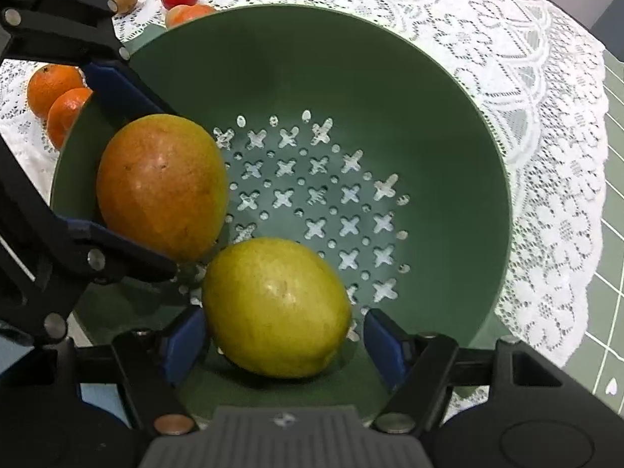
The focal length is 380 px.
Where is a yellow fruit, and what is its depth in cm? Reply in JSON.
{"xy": [275, 304], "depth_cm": 12.9}
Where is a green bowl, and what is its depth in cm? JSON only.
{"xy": [356, 152], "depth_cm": 23.2}
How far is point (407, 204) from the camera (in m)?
0.214
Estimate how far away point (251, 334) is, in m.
0.129
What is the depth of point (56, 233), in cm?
9.3
